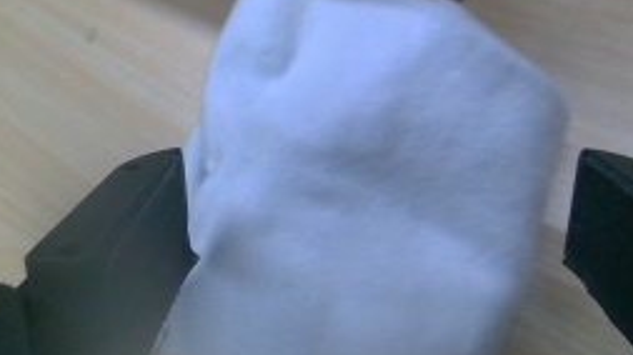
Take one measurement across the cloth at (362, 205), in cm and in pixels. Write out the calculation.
Actual size ~ 10.0 cm
Edge pixels: (187, 147), (531, 261)
Size in pixels = sqrt((531 - 187)**2 + (261 - 147)**2) = 362 px
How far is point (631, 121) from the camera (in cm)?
13.1
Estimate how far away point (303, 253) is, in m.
0.136
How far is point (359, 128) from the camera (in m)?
0.134
